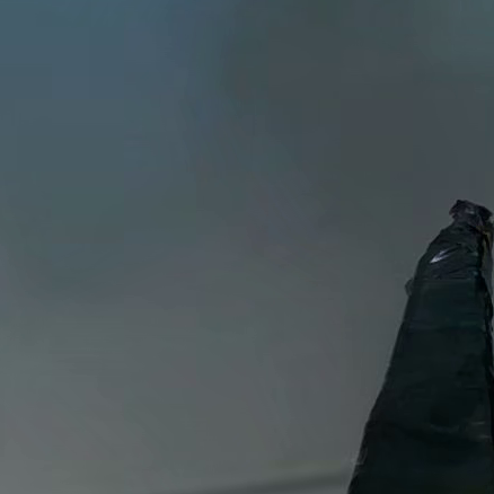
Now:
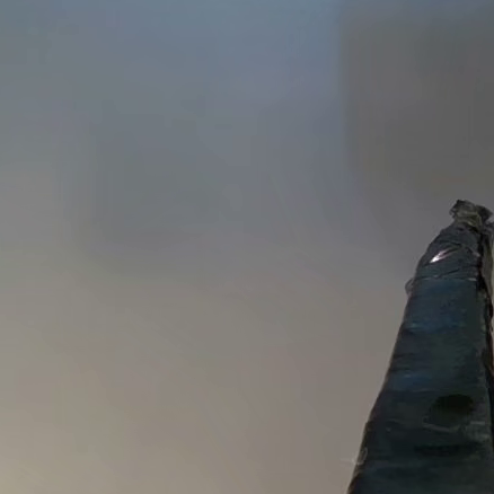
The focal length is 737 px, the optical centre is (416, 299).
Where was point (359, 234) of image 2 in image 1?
out of view
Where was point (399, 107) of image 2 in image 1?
out of view
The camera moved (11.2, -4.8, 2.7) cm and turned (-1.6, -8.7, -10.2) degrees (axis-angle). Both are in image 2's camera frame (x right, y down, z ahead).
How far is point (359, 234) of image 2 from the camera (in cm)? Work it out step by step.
Same point in image 1: out of view, so can't triangulate
Depth by eye ≈ 21.3 cm
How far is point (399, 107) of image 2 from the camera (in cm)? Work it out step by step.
Same point in image 1: out of view, so can't triangulate
Depth by eye ≈ 18.3 cm
